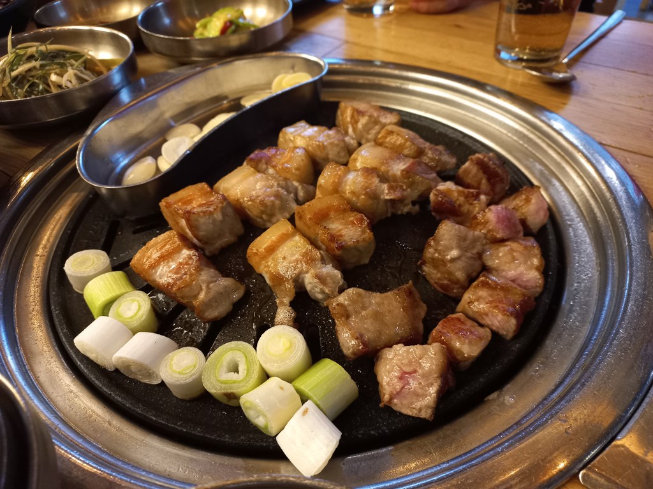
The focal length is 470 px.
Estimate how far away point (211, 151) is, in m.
0.38
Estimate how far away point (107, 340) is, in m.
0.23
